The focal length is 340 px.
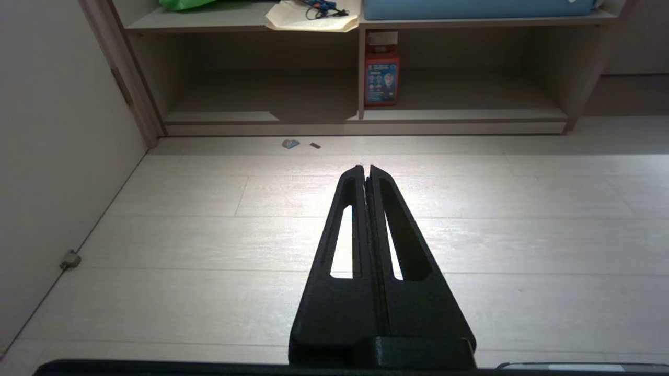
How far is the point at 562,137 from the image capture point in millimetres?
1313

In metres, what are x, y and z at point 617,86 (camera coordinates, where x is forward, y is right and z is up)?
(1.599, 1.328, 0.495)

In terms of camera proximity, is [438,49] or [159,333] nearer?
[159,333]

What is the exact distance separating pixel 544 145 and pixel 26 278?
1.64 meters

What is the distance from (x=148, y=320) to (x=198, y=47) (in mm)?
1288

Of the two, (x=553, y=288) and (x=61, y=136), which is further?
(x=61, y=136)

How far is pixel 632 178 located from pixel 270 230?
1199mm

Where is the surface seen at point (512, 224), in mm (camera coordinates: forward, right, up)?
(991, 515, -98)

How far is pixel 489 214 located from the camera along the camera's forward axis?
1.02 meters

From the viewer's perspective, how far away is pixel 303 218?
1.02 m

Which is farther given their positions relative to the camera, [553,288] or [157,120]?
[157,120]

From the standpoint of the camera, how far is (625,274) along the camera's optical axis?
0.85 meters

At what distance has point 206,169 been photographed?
1209 millimetres

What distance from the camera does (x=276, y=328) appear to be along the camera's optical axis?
77.1 cm

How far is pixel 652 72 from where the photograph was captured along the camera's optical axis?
1657 mm

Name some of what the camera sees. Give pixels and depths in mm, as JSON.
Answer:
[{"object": "red box", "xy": [381, 78], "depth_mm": 1296}]

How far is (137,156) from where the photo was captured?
1.23 metres

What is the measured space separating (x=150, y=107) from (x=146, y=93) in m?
0.06
